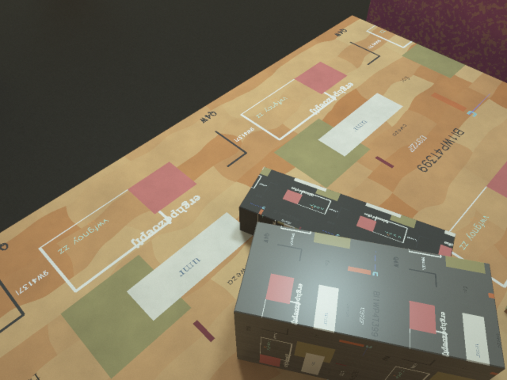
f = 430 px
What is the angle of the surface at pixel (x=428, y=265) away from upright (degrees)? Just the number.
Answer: 90
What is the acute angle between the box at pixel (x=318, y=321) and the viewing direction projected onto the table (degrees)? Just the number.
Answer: 78
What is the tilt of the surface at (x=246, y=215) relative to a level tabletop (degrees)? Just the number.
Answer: 90
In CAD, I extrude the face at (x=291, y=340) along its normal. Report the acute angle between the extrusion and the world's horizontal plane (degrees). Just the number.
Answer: 0
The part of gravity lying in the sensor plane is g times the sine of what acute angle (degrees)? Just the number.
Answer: 40
